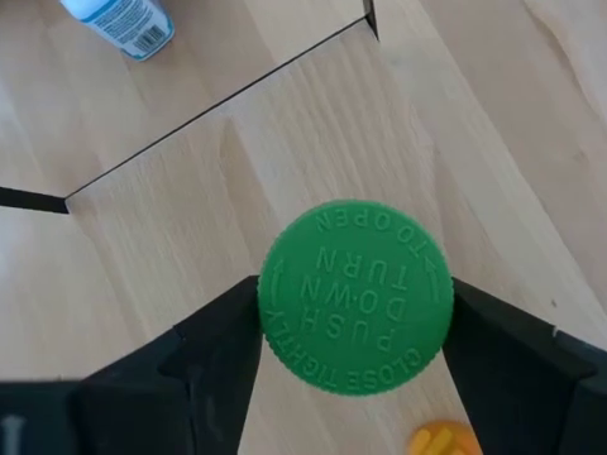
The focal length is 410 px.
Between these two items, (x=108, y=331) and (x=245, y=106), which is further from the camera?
(x=108, y=331)

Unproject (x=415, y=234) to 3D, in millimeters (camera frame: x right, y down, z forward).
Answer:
(24, 1, 87)

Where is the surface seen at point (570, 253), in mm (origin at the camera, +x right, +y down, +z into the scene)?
(144, 14, 215)

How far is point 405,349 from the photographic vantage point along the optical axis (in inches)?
3.42

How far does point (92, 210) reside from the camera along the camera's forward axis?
0.783ft

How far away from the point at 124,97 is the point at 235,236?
154 millimetres

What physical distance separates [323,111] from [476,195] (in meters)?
0.099

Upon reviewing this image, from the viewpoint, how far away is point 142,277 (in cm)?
22.9

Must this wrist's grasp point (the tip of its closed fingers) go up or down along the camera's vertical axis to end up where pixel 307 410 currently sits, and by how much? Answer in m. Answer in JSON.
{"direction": "down", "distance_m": 0.072}

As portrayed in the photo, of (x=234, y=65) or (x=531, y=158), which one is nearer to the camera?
(x=531, y=158)

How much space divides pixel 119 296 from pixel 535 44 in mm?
273

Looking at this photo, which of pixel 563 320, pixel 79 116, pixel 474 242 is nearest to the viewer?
pixel 474 242

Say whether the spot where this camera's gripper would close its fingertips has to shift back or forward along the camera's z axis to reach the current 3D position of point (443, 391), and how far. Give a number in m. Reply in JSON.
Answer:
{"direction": "forward", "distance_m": 0.080}

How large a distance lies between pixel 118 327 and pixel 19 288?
89 millimetres

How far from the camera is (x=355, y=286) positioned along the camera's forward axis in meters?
0.088

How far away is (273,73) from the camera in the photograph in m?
0.217

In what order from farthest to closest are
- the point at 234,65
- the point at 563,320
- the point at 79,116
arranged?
the point at 79,116
the point at 234,65
the point at 563,320

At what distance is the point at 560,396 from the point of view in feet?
0.201

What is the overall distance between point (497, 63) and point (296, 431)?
22.8cm

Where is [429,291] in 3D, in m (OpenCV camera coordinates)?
(0.027, 0.014, 0.086)

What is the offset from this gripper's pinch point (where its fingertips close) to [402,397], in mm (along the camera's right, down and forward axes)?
(33, 62, 85)

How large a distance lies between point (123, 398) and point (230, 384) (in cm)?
3.7

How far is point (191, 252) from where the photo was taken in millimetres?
223

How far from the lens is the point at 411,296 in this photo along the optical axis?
8.7 centimetres

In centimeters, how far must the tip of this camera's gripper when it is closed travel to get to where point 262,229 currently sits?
11.3

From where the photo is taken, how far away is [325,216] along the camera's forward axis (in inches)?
3.55

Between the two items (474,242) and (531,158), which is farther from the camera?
(531,158)
